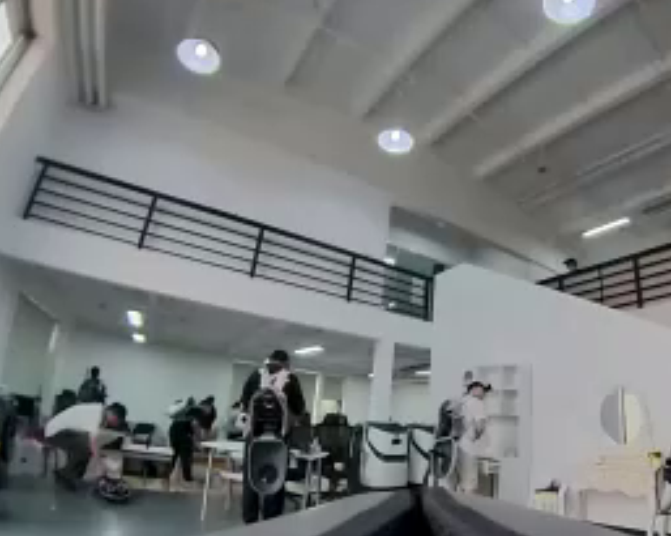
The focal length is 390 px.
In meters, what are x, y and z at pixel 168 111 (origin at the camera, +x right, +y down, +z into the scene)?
(-2.579, -2.359, 5.831)

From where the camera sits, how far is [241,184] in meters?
6.056

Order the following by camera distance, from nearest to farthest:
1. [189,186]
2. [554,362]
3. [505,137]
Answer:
[554,362]
[189,186]
[505,137]

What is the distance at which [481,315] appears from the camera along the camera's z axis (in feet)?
18.079

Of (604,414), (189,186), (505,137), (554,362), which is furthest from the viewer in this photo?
(505,137)

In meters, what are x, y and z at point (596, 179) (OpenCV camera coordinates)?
(5.344, -1.962, 7.017)

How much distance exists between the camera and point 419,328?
651.6 centimetres

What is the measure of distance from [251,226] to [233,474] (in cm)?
337.9

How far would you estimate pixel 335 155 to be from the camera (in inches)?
267.43

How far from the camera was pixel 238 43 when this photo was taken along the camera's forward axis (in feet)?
18.774

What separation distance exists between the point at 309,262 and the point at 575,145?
534.3cm

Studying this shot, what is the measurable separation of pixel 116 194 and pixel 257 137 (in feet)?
7.533

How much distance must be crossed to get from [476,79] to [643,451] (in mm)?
5774

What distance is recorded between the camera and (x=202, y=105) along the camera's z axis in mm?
6047

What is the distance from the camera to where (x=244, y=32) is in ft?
18.196

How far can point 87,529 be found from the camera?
2.791m

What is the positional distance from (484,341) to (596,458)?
2.345 meters

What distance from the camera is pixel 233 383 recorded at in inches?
375.52

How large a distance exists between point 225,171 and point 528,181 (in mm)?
5976

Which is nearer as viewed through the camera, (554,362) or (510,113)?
(554,362)

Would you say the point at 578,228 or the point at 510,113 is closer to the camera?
the point at 510,113

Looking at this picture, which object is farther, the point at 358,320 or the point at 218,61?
the point at 358,320

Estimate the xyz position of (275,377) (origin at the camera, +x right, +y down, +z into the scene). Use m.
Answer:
(-0.560, 0.983, 3.545)
